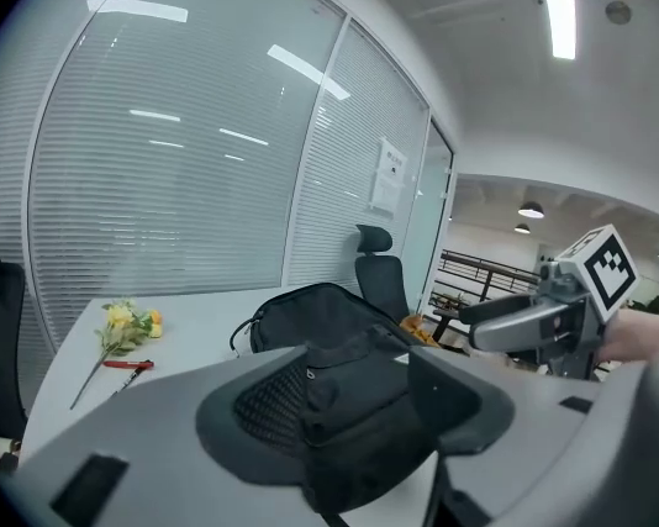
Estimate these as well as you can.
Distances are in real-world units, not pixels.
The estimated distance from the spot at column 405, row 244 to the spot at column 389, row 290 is 0.764 meters.
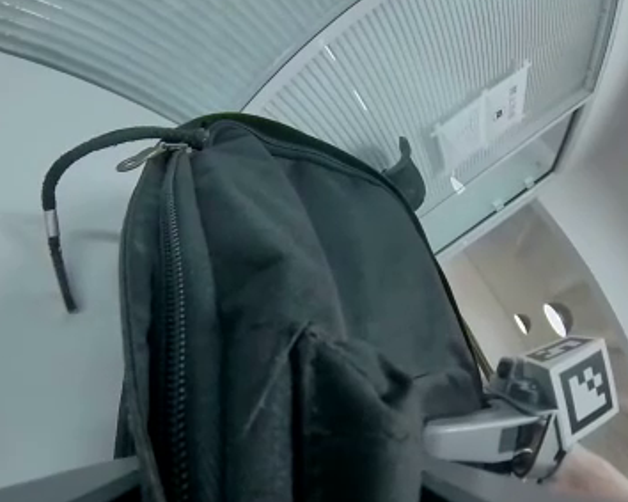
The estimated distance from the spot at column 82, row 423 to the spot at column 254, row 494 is 0.120 meters.
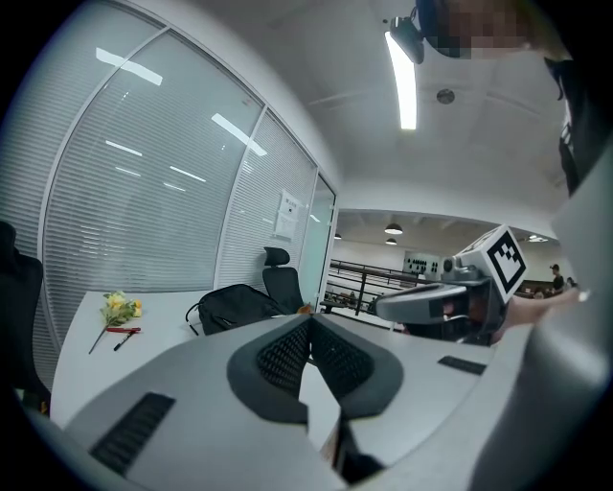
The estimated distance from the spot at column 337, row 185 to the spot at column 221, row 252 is 2.314 meters.
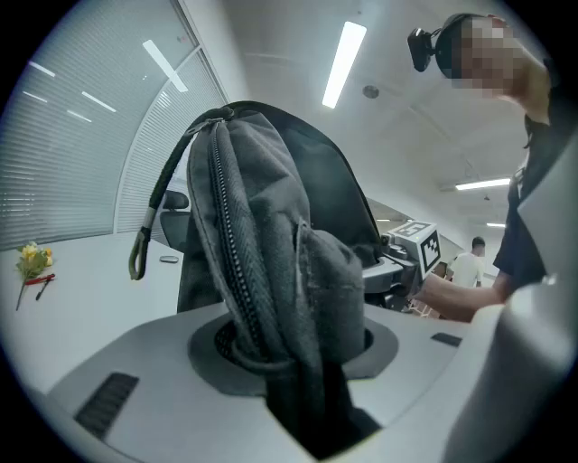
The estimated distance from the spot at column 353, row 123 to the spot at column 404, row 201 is 1.967 meters.
